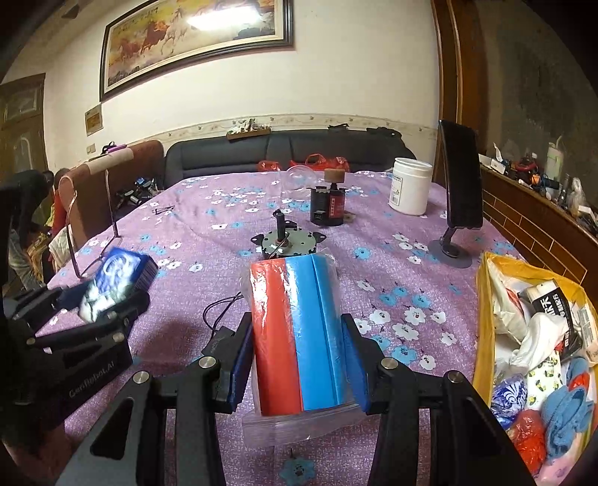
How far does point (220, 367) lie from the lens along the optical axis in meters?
0.076

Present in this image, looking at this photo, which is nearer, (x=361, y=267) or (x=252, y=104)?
(x=361, y=267)

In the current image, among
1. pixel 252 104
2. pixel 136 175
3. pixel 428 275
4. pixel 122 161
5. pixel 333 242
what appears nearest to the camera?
pixel 428 275

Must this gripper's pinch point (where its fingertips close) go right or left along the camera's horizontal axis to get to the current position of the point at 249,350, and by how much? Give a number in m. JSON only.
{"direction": "left", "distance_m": 0.022}

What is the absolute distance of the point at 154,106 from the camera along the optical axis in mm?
1382

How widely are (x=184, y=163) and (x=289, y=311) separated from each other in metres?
1.721

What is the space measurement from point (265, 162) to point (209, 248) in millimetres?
1114

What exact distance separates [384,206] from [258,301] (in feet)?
1.410

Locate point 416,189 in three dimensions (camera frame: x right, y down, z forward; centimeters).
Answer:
(24.0, -13.5, 39.3)

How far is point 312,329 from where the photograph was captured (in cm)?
10.4

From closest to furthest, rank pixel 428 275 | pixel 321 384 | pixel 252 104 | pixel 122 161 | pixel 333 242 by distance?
pixel 321 384
pixel 428 275
pixel 333 242
pixel 122 161
pixel 252 104

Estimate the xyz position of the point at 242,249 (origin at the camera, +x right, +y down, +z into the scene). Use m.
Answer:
(-0.074, -0.011, 0.321)

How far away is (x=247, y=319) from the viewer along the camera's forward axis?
0.111 m

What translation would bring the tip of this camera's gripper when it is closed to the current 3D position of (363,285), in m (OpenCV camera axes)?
(0.076, -0.005, 0.123)

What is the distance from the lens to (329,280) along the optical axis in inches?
4.62

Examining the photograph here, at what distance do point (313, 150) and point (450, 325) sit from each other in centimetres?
143.2

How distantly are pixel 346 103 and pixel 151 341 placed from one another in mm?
1822

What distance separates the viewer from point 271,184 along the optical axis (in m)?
0.596

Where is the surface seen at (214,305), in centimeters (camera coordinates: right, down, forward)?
(-8.6, 5.1, 23.0)

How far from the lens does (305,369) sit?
96mm

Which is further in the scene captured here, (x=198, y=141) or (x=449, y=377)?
(x=198, y=141)

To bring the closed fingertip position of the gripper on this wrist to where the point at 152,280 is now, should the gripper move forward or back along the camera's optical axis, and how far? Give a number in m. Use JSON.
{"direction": "forward", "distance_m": 0.033}

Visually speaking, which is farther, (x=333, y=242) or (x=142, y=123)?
(x=142, y=123)

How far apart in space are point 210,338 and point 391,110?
1.904m

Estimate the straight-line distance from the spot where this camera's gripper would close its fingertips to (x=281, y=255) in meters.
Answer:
0.098

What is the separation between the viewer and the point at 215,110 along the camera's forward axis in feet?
4.766

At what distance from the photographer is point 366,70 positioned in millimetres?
1236
